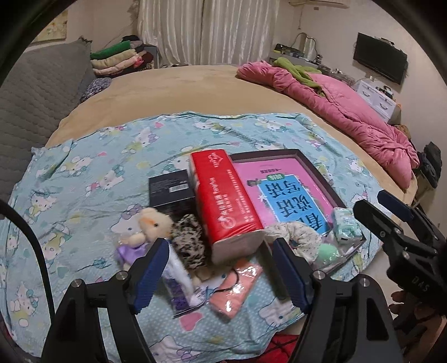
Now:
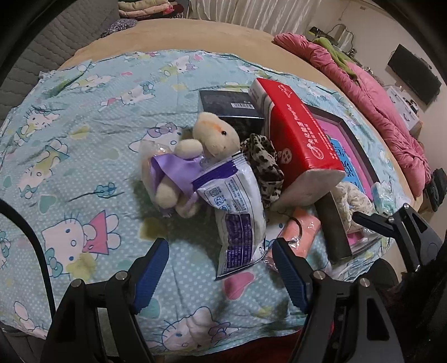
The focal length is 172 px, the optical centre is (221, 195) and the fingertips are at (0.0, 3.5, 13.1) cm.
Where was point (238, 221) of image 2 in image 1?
[171, 282]
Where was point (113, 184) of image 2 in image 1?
[104, 259]
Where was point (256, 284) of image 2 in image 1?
[205, 320]
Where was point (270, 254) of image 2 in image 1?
[211, 299]
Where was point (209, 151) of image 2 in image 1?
[149, 239]
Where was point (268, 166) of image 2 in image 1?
[179, 248]
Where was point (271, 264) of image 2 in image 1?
[213, 307]
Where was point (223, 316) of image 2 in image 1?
[184, 342]
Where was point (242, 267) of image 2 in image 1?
[188, 309]
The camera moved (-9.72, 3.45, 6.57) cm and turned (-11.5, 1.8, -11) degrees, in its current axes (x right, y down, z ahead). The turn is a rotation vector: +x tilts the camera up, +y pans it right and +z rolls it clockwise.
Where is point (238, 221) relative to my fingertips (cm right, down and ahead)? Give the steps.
Same point in image 1: (171, 282)
Lens distortion: too large to triangulate
Depth by eye ≈ 13.4 cm
Right of the camera = (x - centre x) * depth / focal length = (238 - 221) * 13.4 / 172 = 1.3 cm
Down from the camera = (y - centre y) * depth / focal length = (221 - 195) * 13.4 / 172 = 2.0 cm
Offset = (right, down, depth) - fingertips = (1.3, 2.0, 13.4) - (0.0, 3.5, 13.1) = (1.3, -1.5, 0.3) cm
Would closing now pinch that exact spot? maybe
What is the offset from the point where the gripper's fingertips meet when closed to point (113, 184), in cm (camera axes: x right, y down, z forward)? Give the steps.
Same point in image 1: (104, 259)
Lens distortion: too large to triangulate
Depth by eye ≈ 17.2 cm
Right of the camera ≈ -12.6 cm
Down from the camera ≈ -1.2 cm
Offset = (right, down, depth) - fingertips = (-12.6, -1.2, 17.2) - (0.0, 3.5, 13.1) = (-12.6, -4.7, 4.1) cm
Would closing now pinch that exact spot? no
